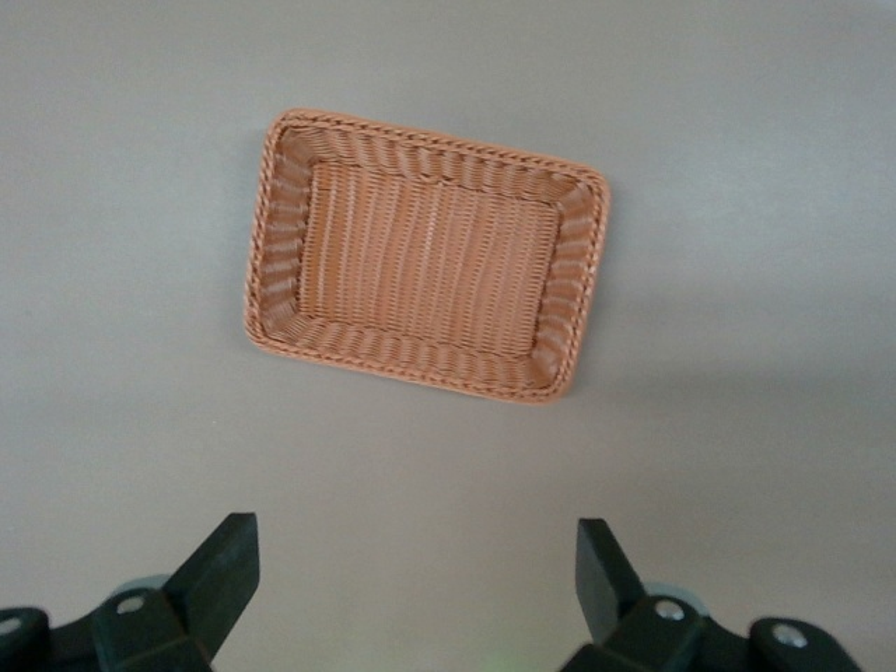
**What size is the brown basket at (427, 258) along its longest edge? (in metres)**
0.344 m

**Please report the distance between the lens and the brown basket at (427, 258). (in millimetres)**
600 mm

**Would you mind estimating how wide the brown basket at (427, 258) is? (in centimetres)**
24.4 cm

